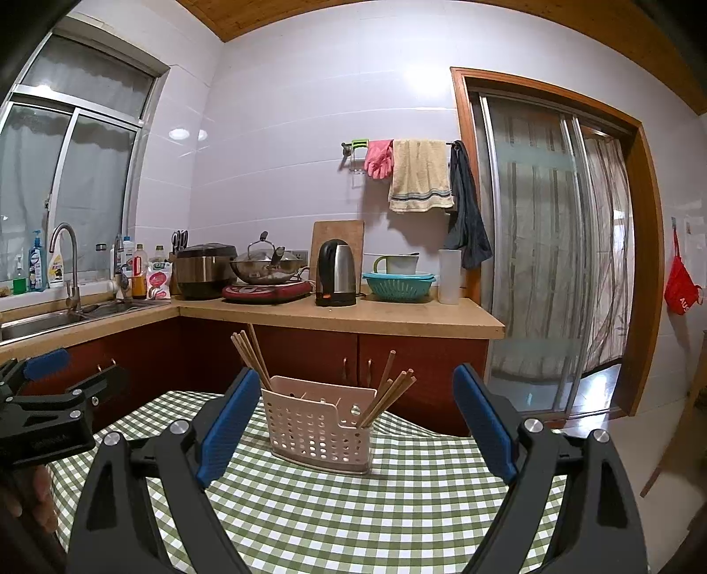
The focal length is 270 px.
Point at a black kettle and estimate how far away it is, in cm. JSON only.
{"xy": [337, 274], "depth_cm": 93.1}
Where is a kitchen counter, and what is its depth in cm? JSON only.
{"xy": [354, 316], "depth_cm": 80.5}
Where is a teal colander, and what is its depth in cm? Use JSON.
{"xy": [400, 285], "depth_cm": 100.8}
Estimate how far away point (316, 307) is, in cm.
92.5
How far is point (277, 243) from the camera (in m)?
1.40
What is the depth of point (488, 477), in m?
0.35
